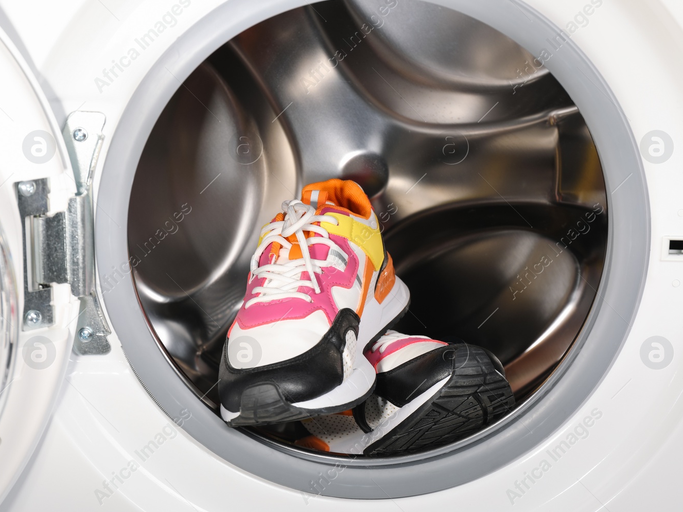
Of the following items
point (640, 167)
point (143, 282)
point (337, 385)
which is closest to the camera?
point (640, 167)

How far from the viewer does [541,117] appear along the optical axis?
802 millimetres

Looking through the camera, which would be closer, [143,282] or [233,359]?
[233,359]

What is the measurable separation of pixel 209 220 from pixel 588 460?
60 cm

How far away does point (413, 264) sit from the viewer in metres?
0.91

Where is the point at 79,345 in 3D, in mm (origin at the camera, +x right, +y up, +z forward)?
(-246, -84, 511)

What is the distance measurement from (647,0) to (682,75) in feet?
0.22

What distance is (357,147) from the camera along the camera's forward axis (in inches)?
35.4

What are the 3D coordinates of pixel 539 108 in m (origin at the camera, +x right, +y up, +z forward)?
(0.30, 0.22, 0.80)

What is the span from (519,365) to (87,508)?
0.57 meters

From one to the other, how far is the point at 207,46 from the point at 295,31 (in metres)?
0.39

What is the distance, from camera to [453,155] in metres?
0.88

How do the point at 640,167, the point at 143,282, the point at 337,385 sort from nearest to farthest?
the point at 640,167 → the point at 337,385 → the point at 143,282

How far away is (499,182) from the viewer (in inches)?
34.0

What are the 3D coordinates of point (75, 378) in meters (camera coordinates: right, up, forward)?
(-0.25, -0.12, 0.51)

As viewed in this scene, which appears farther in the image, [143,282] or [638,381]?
[143,282]

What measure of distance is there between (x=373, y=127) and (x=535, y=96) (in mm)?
255

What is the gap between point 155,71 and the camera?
47 centimetres

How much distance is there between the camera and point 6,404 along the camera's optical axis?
47 centimetres

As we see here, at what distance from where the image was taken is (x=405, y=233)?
3.03 feet

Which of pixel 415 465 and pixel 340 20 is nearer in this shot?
pixel 415 465

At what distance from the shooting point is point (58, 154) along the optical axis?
45 centimetres

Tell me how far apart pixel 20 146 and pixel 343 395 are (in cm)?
38
